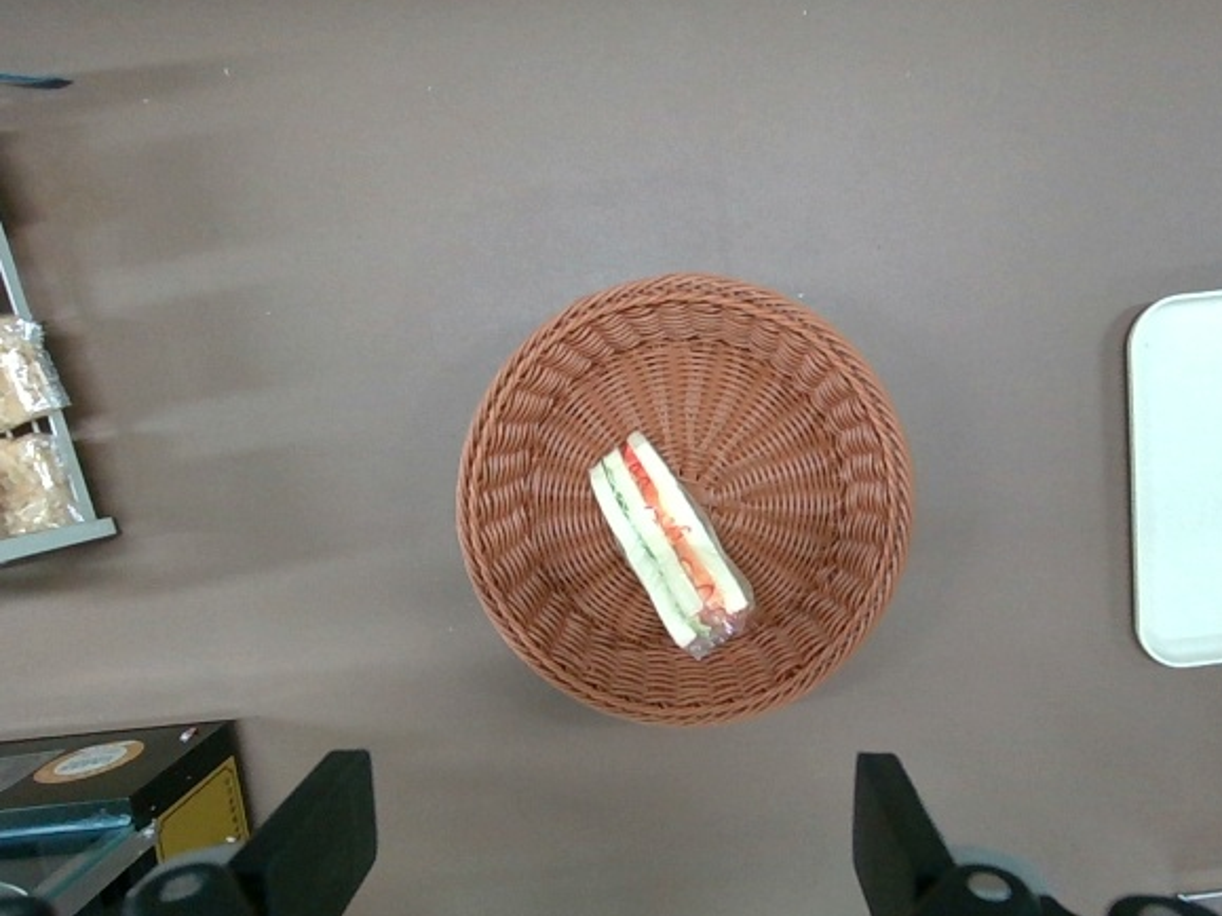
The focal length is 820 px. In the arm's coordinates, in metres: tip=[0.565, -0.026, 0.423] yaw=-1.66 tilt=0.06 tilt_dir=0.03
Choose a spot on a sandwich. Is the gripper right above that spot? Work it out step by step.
Sandwich: pixel (672, 541)
Spot straight below the gripper: (662, 527)
Gap right in the picture ≈ 0.006 m
Gap up in the picture ≈ -0.008 m
Picture right, in the arm's axes = (cos(yaw), sin(yaw)) = (cos(-1.66), sin(-1.66)) = (-0.089, -0.996)
Picture up, in the arm's axes = (-sin(yaw), cos(yaw)) = (0.996, -0.089)
Move = gap right · picture right + gap up · picture up = 0.006 · (-0.089, -0.996) + (-0.008) · (0.996, -0.089) = (-0.009, -0.005) m
New position = tip + move = (0.565, -0.026) + (-0.009, -0.005) = (0.556, -0.031) m
Distance to move = √((-0.009)² + (-0.005)²) = 0.010 m
Lined up (within 0.02 m)? 0.010 < 0.02, so yes
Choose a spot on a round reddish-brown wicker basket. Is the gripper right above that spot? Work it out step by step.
Round reddish-brown wicker basket: pixel (530, 556)
Spot straight below the gripper: (662, 527)
Gap right in the picture ≈ -0.094 m
Gap up in the picture ≈ -0.028 m
Picture right, in the arm's axes = (cos(yaw), sin(yaw)) = (cos(-1.66), sin(-1.66)) = (-0.089, -0.996)
Picture up, in the arm's axes = (-sin(yaw), cos(yaw)) = (0.996, -0.089)
Move = gap right · picture right + gap up · picture up = -0.094 · (-0.089, -0.996) + (-0.028) · (0.996, -0.089) = (-0.020, 0.096) m
New position = tip + move = (0.565, -0.026) + (-0.020, 0.096) = (0.545, 0.070) m
Distance to move = √((-0.020)² + 0.096²) = 0.098 m
Lined up (within 0.02 m)? 0.098 ≥ 0.02, so no
